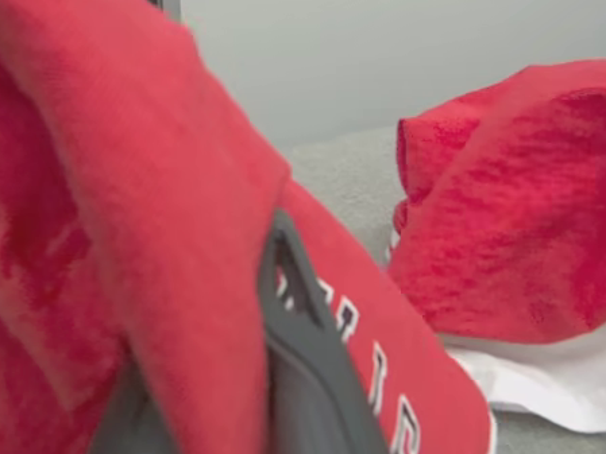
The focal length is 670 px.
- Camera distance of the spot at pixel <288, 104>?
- 75.6 cm.
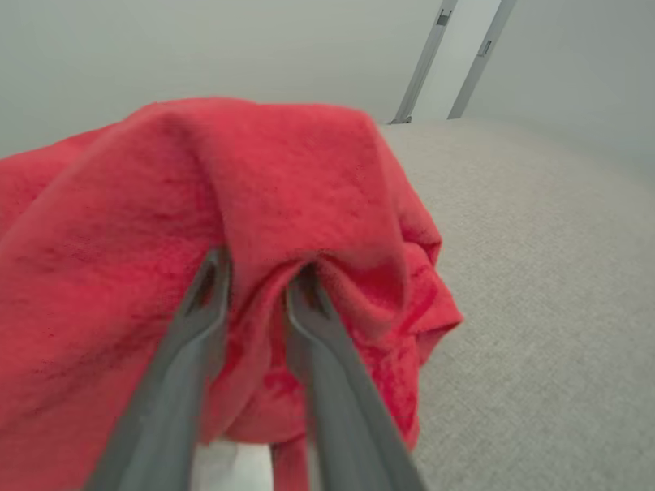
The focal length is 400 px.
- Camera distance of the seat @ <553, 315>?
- 27.5 cm.
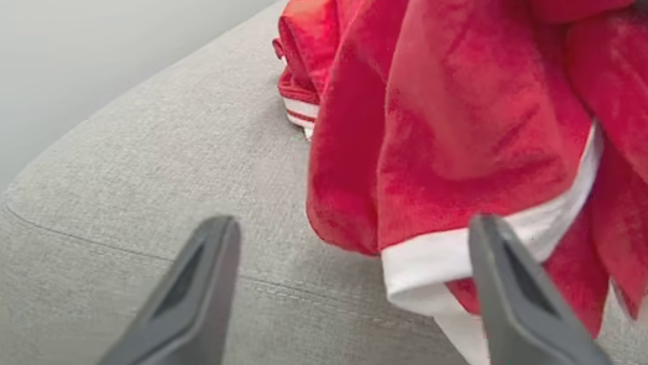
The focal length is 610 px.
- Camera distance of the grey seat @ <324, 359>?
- 30.7 cm.
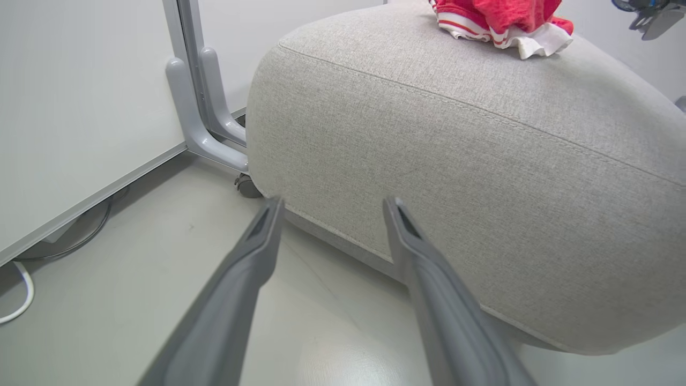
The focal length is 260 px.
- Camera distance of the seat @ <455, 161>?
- 24.0 cm.
